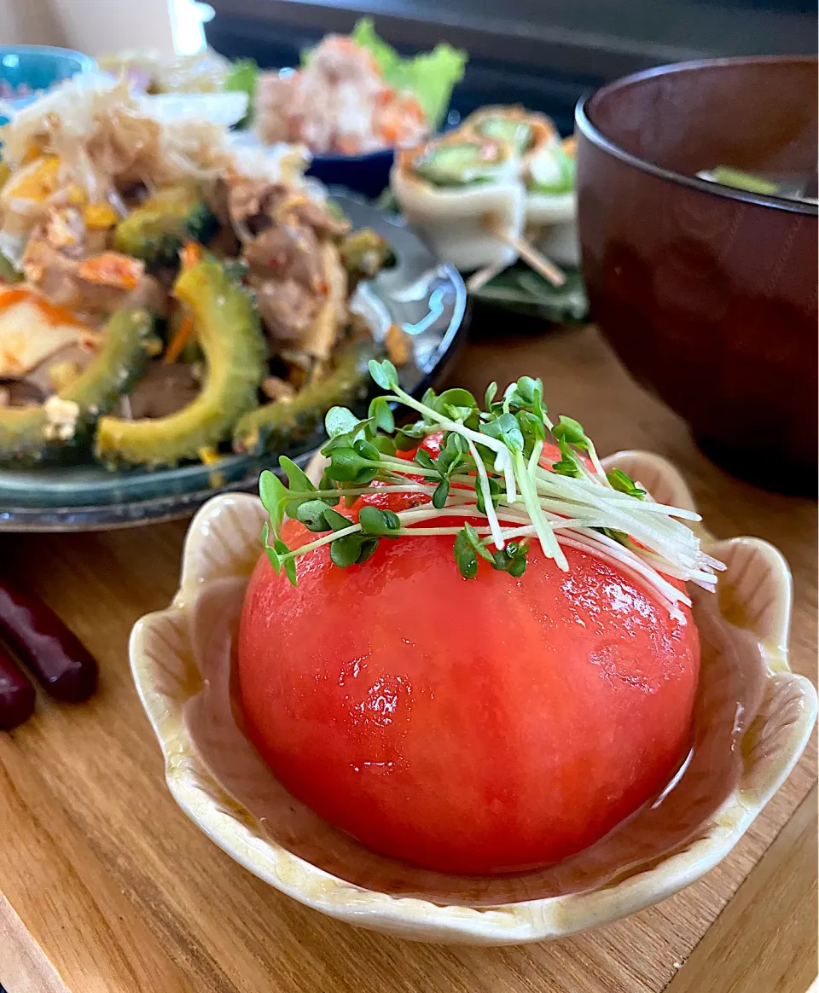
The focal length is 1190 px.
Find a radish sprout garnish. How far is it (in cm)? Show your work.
Pixel: (481, 489)
Endpoints: (279, 461), (720, 564)
Size in the image = √((720 − 279)² + (564 − 461)²) = 453 px
Real size ≈ 7.2 cm
Distance from the camera = focal length × real size / size in the image = 1190 × 7.2 / 453 = 18.9 cm
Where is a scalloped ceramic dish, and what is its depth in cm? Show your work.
Pixel: (448, 903)
Endpoints: (165, 750), (795, 755)
Size in the image = √((795 − 165)² + (755 − 750)²) = 630 px
Real size ≈ 10.2 cm
Distance from the camera = focal length × real size / size in the image = 1190 × 10.2 / 630 = 19.3 cm
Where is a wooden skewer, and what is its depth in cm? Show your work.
Pixel: (526, 252)
Endpoints: (484, 217), (564, 282)
Size in the image = √((564 − 484)² + (282 − 217)²) = 103 px
Real size ≈ 3.0 cm
Distance from the camera = focal length × real size / size in the image = 1190 × 3.0 / 103 = 34.7 cm
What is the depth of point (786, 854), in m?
0.209
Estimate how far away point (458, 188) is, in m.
0.349
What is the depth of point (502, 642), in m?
0.180
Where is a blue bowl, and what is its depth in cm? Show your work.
Pixel: (355, 171)
Endpoints: (308, 169), (388, 173)
Size in the image = √((388 − 308)² + (173 − 169)²) = 80 px
Real size ≈ 2.8 cm
Distance from the camera = focal length × real size / size in the image = 1190 × 2.8 / 80 = 41.6 cm
